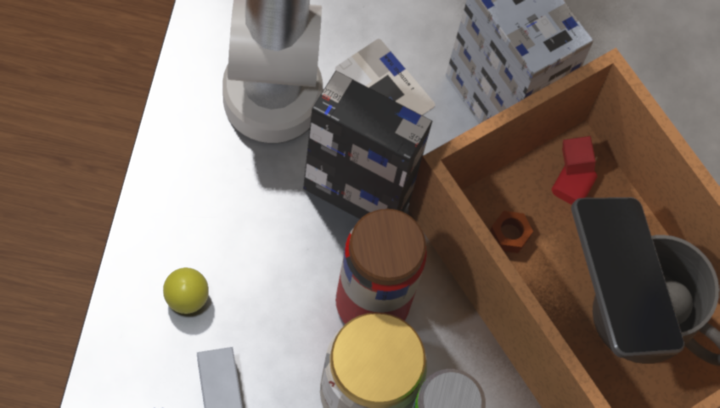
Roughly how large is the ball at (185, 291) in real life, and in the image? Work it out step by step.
Actual size ≈ 3.9 cm
Opposite edges: (185, 267), (185, 313)
Size in pixels = 313 - 267 = 46 px
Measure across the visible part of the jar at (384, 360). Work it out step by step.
Actual size ≈ 8.1 cm
Opposite edges: (325, 360), (426, 360)
Size in pixels = 426 - 325 = 101 px
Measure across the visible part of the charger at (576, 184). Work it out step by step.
Actual size ≈ 3.0 cm
Opposite edges: (559, 175), (588, 191)
Size in pixels = √((588 - 559)² + (191 - 175)²) = 33 px
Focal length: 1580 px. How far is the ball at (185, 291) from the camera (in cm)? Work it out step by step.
Depth = focal length × actual size / size in pixels = 1580 × 3.9 / 46 = 134.0 cm
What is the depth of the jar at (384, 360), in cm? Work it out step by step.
Depth = focal length × actual size / size in pixels = 1580 × 8.1 / 101 = 126.7 cm
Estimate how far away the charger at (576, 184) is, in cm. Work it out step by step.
Depth = focal length × actual size / size in pixels = 1580 × 3.0 / 33 = 143.6 cm
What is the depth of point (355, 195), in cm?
137.2
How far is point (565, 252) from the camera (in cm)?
141.4
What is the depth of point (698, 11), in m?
1.519
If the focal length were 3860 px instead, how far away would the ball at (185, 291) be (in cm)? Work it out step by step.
Depth = focal length × actual size / size in pixels = 3860 × 3.9 / 46 = 327.3 cm
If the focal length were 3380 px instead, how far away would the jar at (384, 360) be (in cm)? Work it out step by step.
Depth = focal length × actual size / size in pixels = 3380 × 8.1 / 101 = 271.1 cm
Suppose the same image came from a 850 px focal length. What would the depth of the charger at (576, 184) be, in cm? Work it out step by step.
Depth = focal length × actual size / size in pixels = 850 × 3.0 / 33 = 77.3 cm
